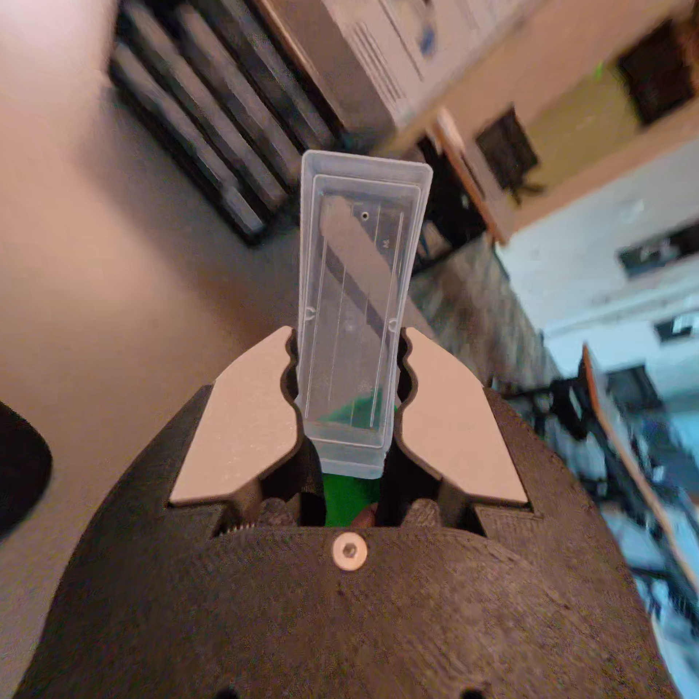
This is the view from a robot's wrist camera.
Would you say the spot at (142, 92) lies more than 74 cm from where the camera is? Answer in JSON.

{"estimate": false}

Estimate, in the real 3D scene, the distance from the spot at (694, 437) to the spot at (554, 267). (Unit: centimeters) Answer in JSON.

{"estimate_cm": 286.9}

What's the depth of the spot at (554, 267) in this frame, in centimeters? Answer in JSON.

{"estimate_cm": 402.8}

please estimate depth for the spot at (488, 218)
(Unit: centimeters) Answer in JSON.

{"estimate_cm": 147.7}

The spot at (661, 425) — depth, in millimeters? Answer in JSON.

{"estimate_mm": 3104}

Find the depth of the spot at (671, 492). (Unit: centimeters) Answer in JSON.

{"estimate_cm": 181.4}

